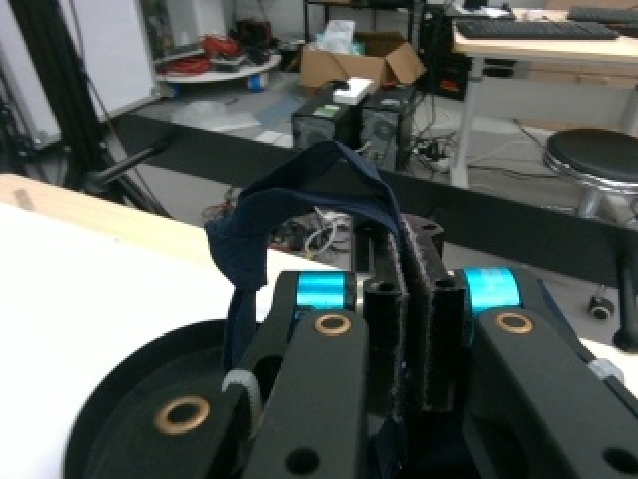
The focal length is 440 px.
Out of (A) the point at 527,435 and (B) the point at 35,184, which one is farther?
(B) the point at 35,184

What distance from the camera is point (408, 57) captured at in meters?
2.422

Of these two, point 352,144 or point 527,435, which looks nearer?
point 527,435

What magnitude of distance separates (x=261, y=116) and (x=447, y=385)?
238.5cm

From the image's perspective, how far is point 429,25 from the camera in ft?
8.116

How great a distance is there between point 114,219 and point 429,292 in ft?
1.566

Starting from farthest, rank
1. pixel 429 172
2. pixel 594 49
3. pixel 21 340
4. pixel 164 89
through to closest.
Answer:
pixel 164 89 → pixel 429 172 → pixel 594 49 → pixel 21 340

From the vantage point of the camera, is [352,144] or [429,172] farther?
[429,172]

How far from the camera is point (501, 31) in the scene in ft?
3.932

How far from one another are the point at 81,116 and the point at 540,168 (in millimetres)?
1794

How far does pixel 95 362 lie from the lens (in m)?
0.333

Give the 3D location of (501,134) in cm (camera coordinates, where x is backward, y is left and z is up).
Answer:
(-223.1, -95.7, 55.0)

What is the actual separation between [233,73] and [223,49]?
0.149 metres

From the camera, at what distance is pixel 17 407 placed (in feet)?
1.004

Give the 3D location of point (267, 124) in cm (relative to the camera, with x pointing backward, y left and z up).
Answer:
(-224.2, 25.7, 58.3)

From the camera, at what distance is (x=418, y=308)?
8.0 centimetres

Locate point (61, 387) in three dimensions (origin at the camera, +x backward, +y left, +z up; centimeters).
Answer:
(-31.8, 17.9, -10.3)

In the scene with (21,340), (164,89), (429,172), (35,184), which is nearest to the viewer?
(21,340)

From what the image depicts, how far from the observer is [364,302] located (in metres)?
0.079

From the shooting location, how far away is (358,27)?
2.793 m

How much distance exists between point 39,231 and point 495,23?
4.247ft

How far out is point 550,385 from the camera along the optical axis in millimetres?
54

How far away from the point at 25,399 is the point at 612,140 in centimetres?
139.7
